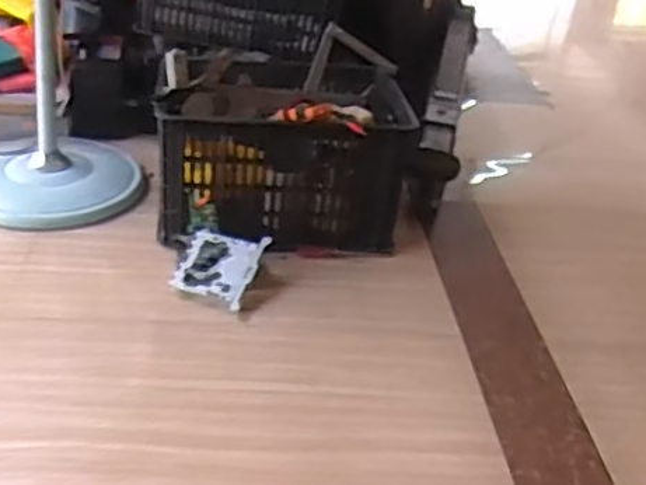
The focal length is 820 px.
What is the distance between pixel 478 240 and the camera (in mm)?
1742

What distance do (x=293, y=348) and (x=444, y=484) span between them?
0.350 meters

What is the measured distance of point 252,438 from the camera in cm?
119.6

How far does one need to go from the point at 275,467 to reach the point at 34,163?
100.3cm

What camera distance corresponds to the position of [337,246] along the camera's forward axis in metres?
1.681

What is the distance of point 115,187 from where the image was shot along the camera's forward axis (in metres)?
1.809

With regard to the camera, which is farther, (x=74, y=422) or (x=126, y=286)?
(x=126, y=286)

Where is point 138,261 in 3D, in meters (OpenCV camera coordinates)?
(-0.361, 0.037, 1.581)

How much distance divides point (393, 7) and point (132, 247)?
1.150 m

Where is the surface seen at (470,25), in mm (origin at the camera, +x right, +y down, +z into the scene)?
(460, -678, 2587)

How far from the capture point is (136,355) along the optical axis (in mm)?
1324

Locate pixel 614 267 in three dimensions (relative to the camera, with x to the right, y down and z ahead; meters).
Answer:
(0.590, 0.050, 1.689)

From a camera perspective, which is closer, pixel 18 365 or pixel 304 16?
pixel 18 365

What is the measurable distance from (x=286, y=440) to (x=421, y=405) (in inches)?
8.98

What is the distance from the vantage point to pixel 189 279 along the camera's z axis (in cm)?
150.3

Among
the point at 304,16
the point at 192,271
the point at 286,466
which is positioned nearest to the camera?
the point at 286,466

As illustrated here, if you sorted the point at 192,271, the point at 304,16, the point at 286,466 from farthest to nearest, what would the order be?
the point at 304,16 > the point at 192,271 > the point at 286,466

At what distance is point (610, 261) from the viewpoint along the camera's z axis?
5.582 ft

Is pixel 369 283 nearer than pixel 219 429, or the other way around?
pixel 219 429

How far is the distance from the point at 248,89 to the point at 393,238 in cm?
42.4

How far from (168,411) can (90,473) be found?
6.12 inches

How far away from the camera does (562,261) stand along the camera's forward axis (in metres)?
1.729

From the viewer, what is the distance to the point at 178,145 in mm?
1522
